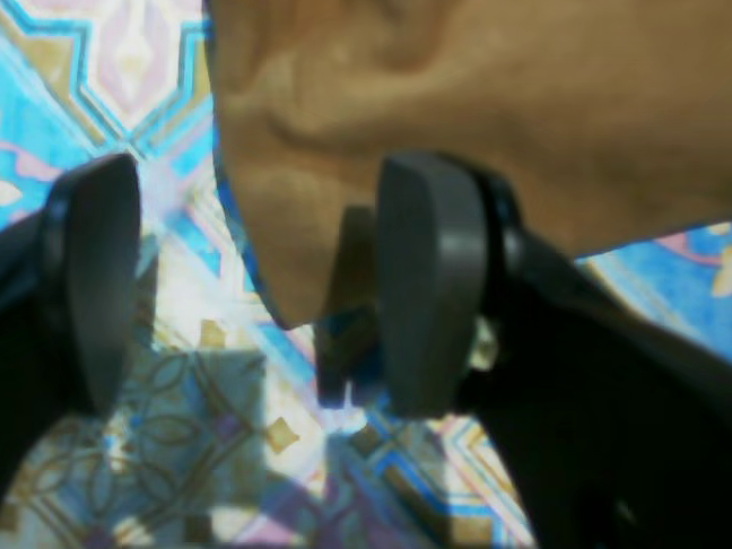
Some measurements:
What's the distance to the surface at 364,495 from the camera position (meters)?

Approximately 0.173m.

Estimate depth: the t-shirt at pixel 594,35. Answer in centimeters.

About 17.3cm.

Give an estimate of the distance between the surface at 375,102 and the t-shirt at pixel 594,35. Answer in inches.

Looks like 2.5in.

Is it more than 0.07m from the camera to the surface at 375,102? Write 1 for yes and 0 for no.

1

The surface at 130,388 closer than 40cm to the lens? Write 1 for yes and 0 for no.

1

